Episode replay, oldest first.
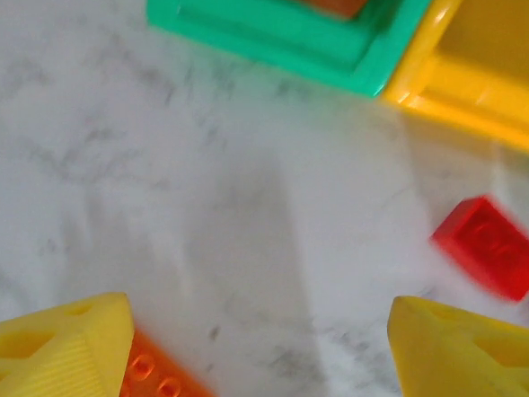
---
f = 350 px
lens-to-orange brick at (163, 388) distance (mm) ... 157
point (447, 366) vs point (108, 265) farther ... point (108, 265)
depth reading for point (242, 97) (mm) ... 198
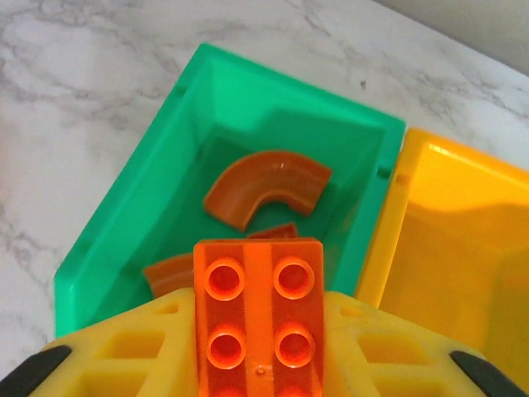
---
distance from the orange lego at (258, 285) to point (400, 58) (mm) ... 291
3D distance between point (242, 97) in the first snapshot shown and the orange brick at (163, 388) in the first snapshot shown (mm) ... 153
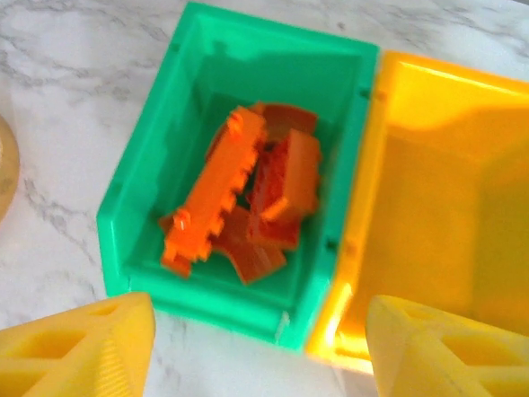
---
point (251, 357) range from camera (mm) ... 230
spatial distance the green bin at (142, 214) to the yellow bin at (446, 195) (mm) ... 216
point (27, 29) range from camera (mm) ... 296
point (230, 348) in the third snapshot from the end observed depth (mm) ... 176
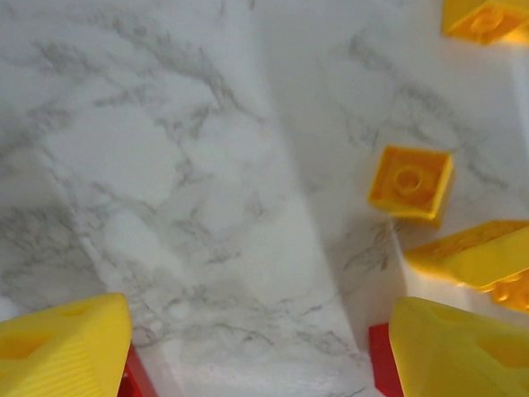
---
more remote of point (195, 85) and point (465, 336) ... point (195, 85)
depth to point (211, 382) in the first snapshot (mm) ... 172
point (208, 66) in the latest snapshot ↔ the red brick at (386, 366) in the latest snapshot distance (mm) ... 169
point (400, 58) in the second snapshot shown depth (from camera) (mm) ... 305
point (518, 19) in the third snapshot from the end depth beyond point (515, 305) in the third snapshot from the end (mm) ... 82
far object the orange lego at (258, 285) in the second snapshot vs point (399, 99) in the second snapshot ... point (399, 99) in the second snapshot
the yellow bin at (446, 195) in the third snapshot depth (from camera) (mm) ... 263
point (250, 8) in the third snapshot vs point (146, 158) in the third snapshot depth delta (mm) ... 119
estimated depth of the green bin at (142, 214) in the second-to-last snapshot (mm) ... 205
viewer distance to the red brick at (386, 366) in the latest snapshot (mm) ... 169
